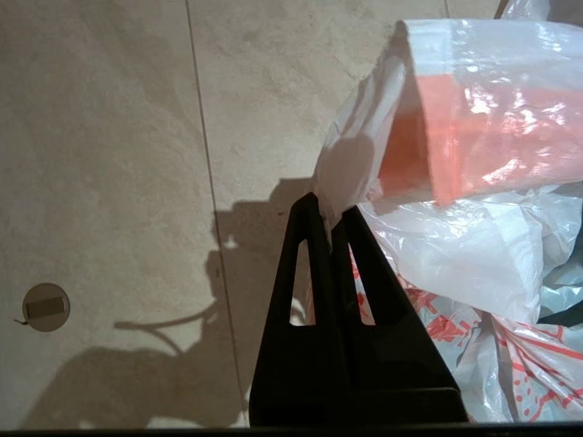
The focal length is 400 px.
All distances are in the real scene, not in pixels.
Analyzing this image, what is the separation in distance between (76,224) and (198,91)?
0.219m

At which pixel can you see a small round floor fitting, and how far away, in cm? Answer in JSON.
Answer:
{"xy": [46, 306], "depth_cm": 46.9}

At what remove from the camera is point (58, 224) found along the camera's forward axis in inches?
18.65

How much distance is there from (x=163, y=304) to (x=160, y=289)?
1.8cm

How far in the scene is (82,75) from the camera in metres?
0.478

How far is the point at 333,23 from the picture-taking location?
47.0 centimetres

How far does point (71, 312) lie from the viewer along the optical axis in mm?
470

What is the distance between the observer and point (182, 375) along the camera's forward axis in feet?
1.519

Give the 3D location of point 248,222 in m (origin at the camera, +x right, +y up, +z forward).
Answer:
(-0.051, -0.004, 0.467)

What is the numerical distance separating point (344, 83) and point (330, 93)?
0.021 meters

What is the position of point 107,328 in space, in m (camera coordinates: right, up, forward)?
(-0.222, -0.132, 0.468)

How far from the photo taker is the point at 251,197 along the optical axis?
46.8cm

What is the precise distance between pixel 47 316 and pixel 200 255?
203 millimetres

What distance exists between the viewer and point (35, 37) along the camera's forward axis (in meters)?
0.482

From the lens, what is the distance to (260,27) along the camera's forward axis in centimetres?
47.3
